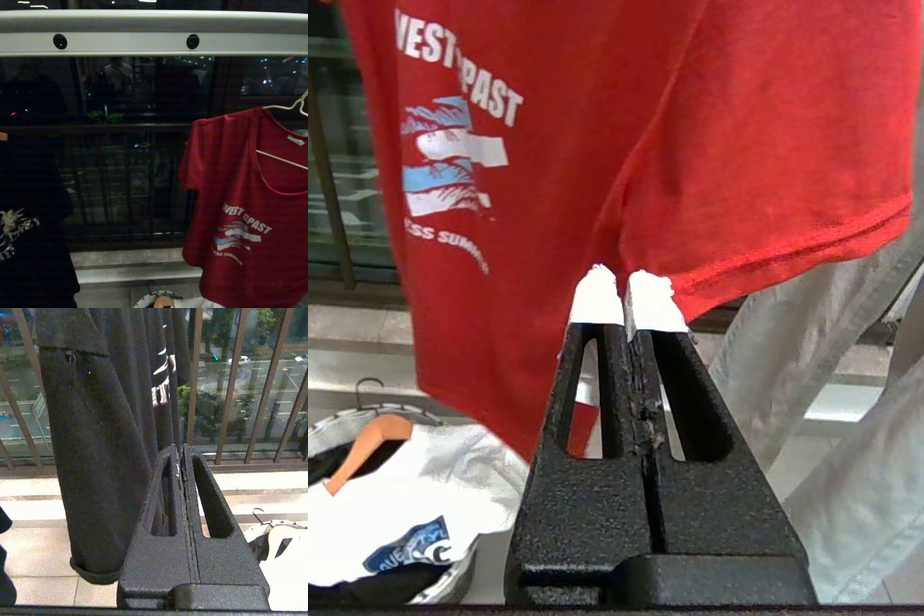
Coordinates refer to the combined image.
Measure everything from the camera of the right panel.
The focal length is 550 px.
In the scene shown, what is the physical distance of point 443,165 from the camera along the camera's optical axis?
0.41 metres

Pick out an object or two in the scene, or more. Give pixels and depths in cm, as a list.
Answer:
- white T-shirt [365,522]: 81.2 cm

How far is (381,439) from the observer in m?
0.90

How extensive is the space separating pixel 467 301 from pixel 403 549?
0.49 meters

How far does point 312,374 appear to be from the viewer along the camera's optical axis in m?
1.23

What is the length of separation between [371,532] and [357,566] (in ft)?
0.16

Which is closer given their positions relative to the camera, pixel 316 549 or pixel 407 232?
pixel 407 232

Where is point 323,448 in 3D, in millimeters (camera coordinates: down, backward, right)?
(248, -928, -513)

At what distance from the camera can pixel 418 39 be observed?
1.179 ft

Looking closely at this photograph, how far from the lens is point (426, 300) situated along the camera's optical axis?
0.50m

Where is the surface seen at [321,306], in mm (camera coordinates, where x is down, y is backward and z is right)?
(-2, -1186, -660)

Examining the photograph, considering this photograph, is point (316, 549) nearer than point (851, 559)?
No

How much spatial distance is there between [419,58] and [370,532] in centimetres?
71.1

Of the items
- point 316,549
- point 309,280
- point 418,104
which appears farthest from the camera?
point 309,280

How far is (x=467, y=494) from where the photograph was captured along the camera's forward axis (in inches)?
31.81

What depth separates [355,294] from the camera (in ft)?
3.88

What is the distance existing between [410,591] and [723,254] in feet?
2.43

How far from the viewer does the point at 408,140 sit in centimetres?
41.1
